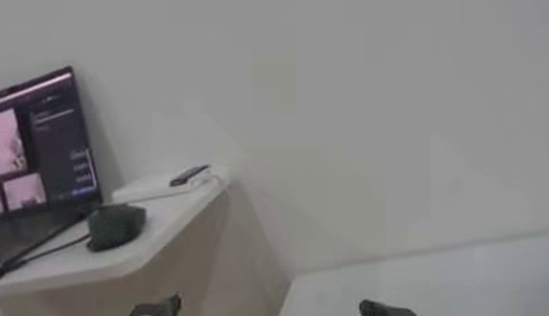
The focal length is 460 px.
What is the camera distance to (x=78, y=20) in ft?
2.576

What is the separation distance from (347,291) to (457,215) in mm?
206

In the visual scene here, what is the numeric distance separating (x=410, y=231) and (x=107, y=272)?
0.472 meters

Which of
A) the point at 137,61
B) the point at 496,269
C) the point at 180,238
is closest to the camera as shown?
the point at 496,269

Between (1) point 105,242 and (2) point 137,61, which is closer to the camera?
(1) point 105,242

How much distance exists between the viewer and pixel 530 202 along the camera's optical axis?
0.679 metres

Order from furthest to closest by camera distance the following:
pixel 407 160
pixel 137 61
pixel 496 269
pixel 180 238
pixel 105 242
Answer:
pixel 180 238, pixel 137 61, pixel 407 160, pixel 496 269, pixel 105 242

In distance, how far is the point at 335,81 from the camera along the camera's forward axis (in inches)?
27.90

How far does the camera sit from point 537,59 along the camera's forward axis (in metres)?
0.640

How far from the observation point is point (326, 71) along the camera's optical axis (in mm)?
709

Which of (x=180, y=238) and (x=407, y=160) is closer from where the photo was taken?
(x=407, y=160)

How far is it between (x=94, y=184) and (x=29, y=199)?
0.147 m

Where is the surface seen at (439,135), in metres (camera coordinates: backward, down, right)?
(-0.690, -0.031, 0.242)

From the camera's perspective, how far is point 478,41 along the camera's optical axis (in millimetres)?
652

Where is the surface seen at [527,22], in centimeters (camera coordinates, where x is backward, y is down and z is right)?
(-63.3, -17.7, 33.4)

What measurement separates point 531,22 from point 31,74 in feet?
2.663

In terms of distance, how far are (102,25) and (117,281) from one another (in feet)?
1.607

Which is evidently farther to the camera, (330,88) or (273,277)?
(273,277)

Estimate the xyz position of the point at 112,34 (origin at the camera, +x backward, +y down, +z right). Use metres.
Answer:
(-0.777, -0.208, -0.274)

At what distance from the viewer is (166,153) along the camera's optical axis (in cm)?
80.6

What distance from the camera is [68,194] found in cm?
82.0

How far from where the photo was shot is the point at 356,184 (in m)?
0.737

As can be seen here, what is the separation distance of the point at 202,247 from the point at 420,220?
1.256 ft
